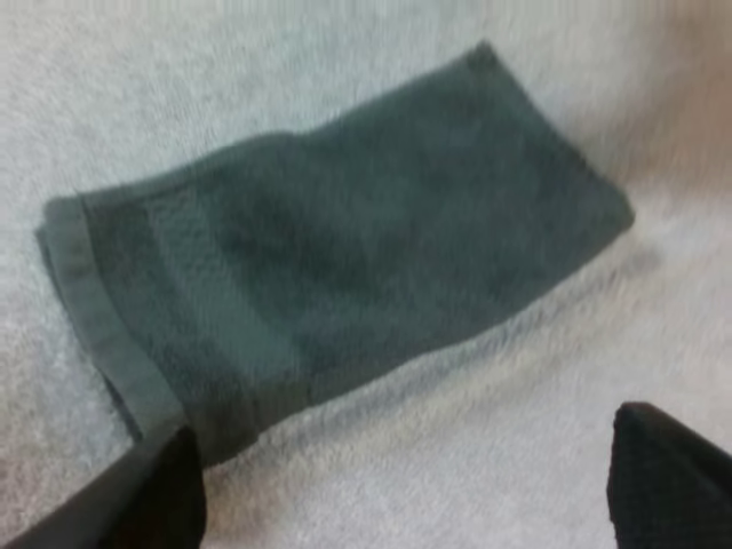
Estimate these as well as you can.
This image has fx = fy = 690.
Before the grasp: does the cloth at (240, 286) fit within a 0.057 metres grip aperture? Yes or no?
No

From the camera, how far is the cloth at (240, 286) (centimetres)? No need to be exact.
33

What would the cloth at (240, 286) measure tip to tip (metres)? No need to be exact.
0.28

